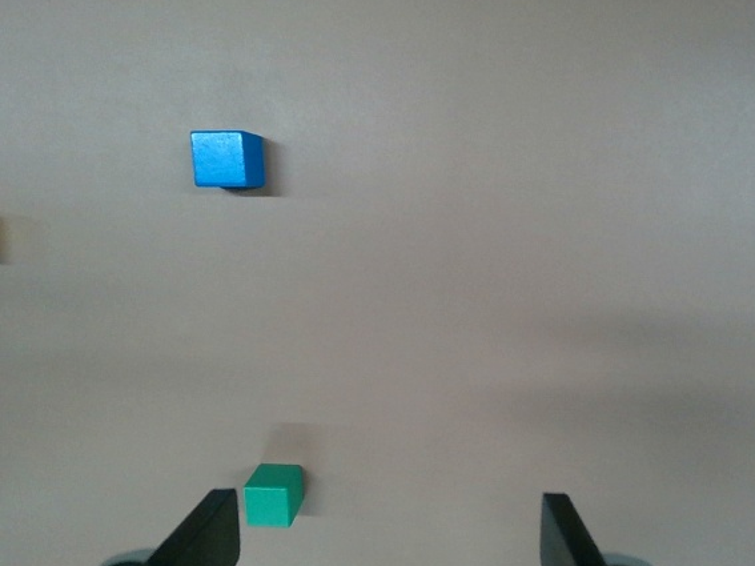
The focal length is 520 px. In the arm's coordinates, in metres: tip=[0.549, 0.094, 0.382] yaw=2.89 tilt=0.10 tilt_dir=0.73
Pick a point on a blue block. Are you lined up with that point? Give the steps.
Blue block: pixel (225, 160)
Spot straight below the gripper: (436, 300)
Gap right in the image ≈ -0.193 m
Gap up in the image ≈ 0.138 m
Image right, in the arm's axes = (cos(yaw), sin(yaw)) = (cos(2.89), sin(2.89)) = (-0.969, 0.249)
Image up, in the arm's axes = (-sin(yaw), cos(yaw)) = (-0.249, -0.969)
Move = gap right × image right + gap up × image up = -0.193 × (-0.969, 0.249) + 0.138 × (-0.249, -0.969) = (0.153, -0.182) m
Target = tip + move = (0.549, 0.094) + (0.153, -0.182) = (0.702, -0.088) m
Length of the move = √(0.153² + (-0.182)²) = 0.238 m
Lined up (within 0.02 m)? 0.238 ≥ 0.02, so no
